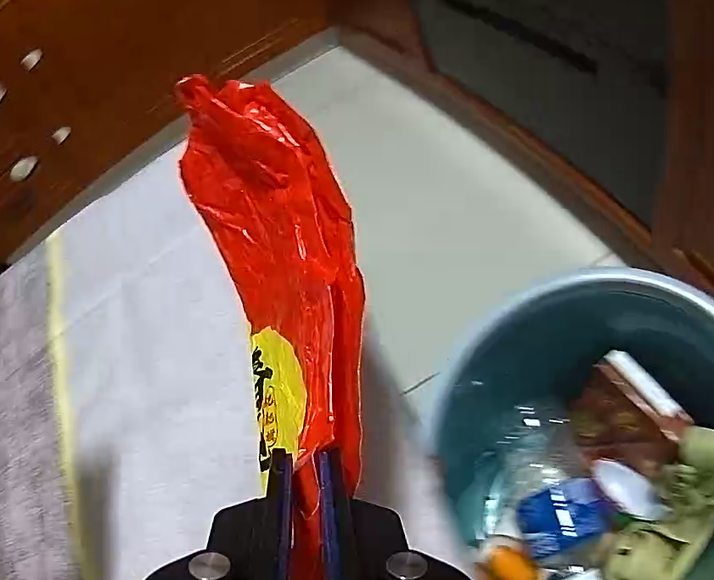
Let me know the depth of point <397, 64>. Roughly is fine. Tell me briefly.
116 cm or so.
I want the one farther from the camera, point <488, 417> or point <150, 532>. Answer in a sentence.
Point <488, 417> is more distant.
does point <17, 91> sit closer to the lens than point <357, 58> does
yep
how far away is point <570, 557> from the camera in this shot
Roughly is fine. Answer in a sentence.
It's 31 cm away.
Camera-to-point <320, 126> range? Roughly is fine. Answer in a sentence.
I'd say 124 cm.
